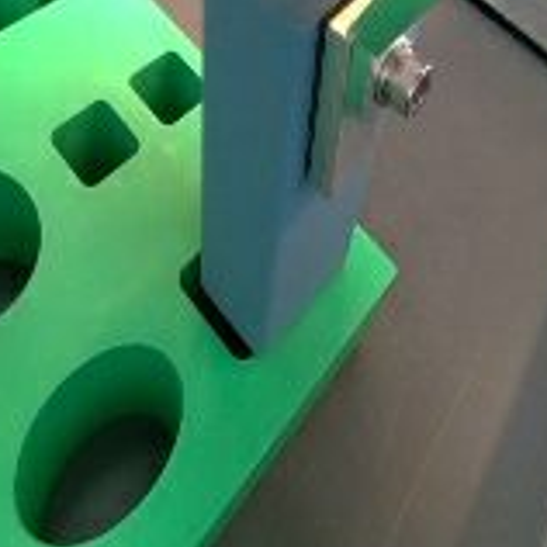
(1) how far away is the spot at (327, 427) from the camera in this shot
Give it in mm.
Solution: About 237mm
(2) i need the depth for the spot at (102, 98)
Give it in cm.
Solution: About 22.0cm
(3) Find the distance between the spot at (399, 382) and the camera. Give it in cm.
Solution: About 25.3cm
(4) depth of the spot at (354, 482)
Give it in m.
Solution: About 0.230m
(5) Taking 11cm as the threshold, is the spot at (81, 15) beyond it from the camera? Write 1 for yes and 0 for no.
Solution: 1
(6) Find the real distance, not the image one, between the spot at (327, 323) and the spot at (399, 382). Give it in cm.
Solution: About 6.9cm
